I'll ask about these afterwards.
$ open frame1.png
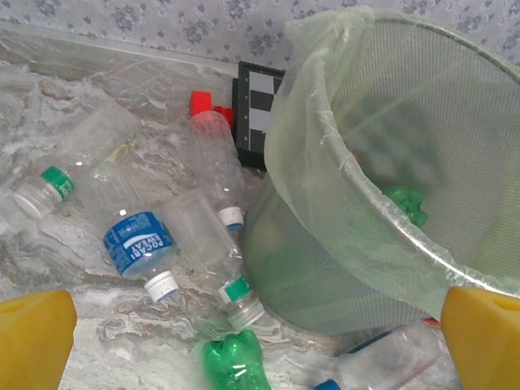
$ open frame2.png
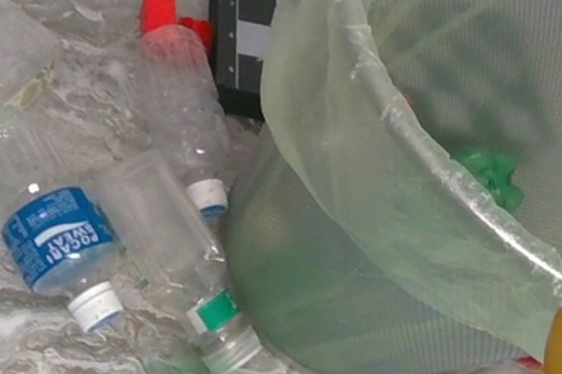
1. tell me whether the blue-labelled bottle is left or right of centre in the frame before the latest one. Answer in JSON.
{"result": "left"}
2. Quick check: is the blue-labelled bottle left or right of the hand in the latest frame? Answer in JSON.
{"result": "left"}
